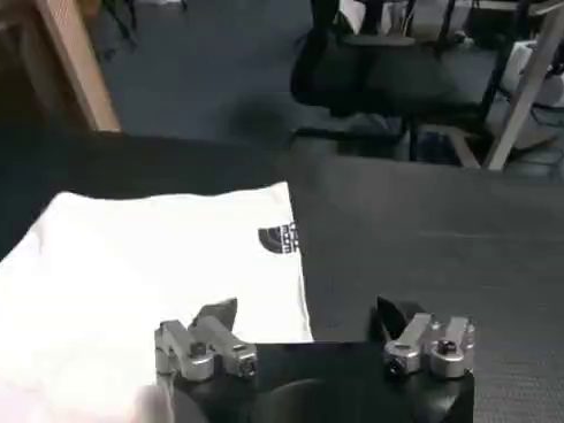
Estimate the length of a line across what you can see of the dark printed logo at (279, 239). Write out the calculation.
Physical size ~ 2.5 cm
Edge pixels: (262, 243), (297, 236)
Size in the image = sqrt((297 - 262)**2 + (243 - 236)**2) = 36 px
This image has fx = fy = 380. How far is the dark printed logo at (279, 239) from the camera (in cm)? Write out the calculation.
Depth = focal length * physical size / size in the image = 380 * 2.5 / 36 = 26.4 cm
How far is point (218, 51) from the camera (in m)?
3.006
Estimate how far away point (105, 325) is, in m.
0.211
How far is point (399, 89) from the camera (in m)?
1.302
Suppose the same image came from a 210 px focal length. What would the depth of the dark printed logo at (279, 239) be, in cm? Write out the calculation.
Depth = focal length * physical size / size in the image = 210 * 2.5 / 36 = 14.6 cm
